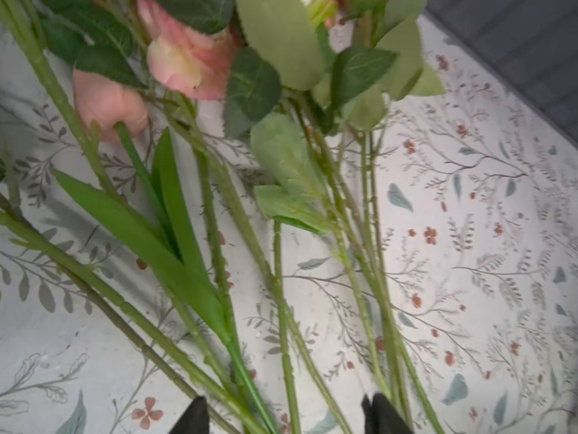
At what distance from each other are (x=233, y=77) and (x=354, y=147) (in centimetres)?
14.4

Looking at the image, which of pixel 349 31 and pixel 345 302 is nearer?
pixel 345 302

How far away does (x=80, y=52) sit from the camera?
15.8 centimetres

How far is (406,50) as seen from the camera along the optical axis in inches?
10.05

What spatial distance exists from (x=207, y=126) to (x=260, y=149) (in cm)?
5.8

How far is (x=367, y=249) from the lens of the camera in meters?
0.24

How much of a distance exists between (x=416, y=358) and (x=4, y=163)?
0.29 meters

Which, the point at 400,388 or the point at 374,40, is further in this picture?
the point at 374,40

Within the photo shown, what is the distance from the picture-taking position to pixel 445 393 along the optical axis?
0.814 feet

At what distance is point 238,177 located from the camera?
0.21m

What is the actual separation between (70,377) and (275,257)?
0.12 metres

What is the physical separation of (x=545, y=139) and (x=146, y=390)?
535 mm

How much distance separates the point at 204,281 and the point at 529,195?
15.84 inches

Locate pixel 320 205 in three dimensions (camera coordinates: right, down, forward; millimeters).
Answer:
(20, -6, 200)

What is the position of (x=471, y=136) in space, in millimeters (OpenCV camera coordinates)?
(203, -82, 348)

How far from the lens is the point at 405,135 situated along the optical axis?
0.30m

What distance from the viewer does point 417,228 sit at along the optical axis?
0.912 ft

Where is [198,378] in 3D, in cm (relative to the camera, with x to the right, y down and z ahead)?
(-4.7, 7.9, 15.6)

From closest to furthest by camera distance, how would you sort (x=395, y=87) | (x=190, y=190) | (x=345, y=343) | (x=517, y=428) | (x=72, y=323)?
(x=72, y=323), (x=190, y=190), (x=345, y=343), (x=395, y=87), (x=517, y=428)

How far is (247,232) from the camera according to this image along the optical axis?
0.20 meters

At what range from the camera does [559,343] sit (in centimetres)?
33.6

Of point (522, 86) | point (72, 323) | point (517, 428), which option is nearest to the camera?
point (72, 323)
